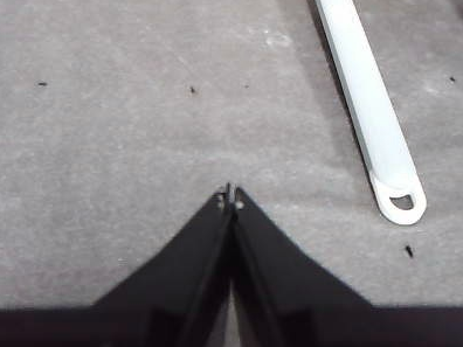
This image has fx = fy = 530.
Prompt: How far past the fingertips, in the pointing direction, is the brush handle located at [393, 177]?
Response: about 3.5 in

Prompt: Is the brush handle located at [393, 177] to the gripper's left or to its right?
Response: right

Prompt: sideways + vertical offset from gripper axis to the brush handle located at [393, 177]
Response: right by 2.8 in, down by 1.6 in

